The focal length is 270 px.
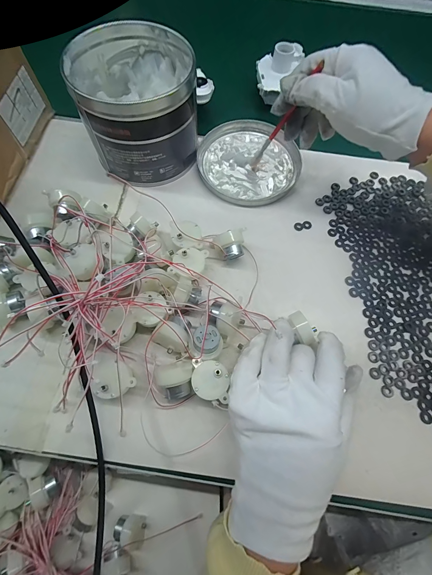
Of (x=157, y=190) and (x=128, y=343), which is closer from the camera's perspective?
(x=128, y=343)

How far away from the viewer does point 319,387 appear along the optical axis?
20.3 centimetres

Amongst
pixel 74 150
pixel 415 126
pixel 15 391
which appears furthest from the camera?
pixel 74 150

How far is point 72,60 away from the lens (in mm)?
267

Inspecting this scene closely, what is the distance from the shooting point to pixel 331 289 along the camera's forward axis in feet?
0.96

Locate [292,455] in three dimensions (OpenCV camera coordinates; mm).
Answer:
(53, 116, 186)

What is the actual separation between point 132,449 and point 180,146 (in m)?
0.32

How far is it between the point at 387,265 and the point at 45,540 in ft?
1.57

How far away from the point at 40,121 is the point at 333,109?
352 millimetres

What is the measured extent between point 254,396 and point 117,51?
0.39 m

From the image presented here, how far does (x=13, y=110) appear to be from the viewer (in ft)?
0.99

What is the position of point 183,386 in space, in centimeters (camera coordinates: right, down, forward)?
(-2.8, 8.5, 23.3)

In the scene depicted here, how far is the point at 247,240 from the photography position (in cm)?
30.9

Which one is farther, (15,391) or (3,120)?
(3,120)

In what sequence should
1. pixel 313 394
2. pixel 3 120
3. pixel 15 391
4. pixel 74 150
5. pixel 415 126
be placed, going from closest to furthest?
pixel 313 394 < pixel 415 126 < pixel 15 391 < pixel 3 120 < pixel 74 150

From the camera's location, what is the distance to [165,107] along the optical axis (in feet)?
0.93

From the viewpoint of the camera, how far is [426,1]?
52.0 centimetres

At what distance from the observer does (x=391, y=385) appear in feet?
0.84

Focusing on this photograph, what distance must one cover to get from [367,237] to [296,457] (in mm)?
252

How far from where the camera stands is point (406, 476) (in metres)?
0.22

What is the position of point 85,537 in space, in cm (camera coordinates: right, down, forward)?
(-15.2, 29.2, 31.6)

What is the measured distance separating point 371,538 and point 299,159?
0.43 metres

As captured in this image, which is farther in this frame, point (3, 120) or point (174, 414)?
point (3, 120)
